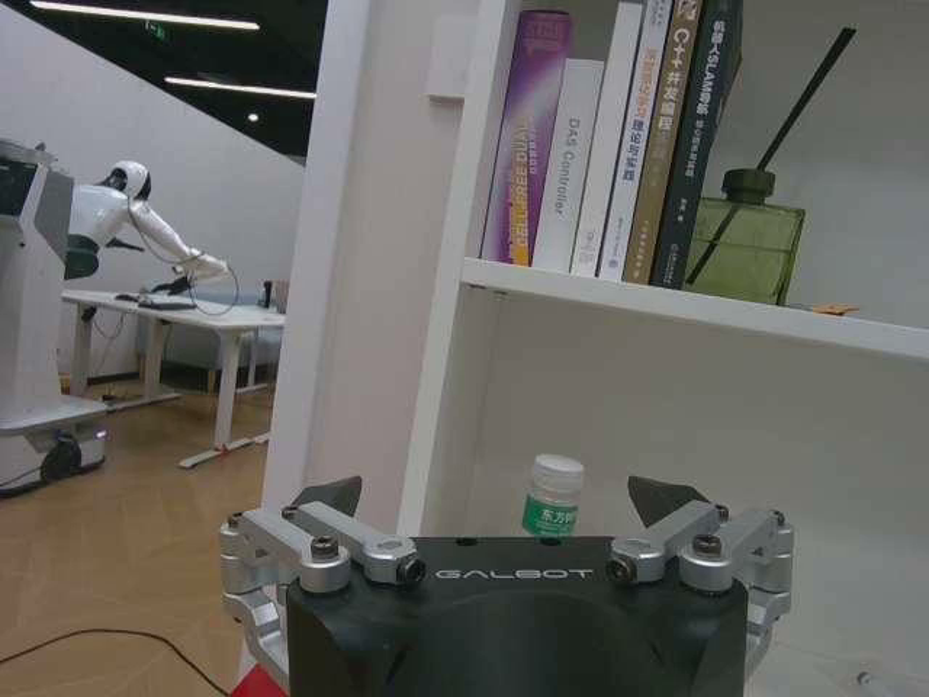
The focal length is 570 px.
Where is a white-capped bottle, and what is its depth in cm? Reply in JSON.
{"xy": [552, 495], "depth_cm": 42.9}
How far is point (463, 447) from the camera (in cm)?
57.2
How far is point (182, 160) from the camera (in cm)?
419.0
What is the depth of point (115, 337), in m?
3.752
